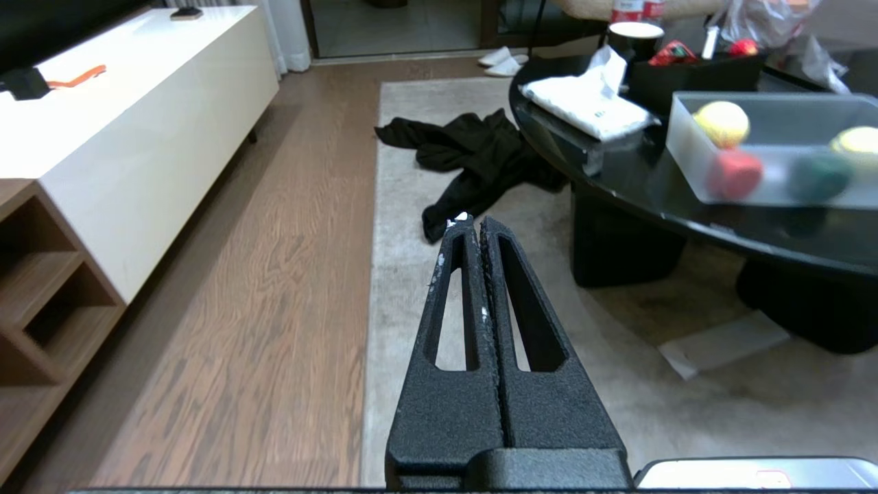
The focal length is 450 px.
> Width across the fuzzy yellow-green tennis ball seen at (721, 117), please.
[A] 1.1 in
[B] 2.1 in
B
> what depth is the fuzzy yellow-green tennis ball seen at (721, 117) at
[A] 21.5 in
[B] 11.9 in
A
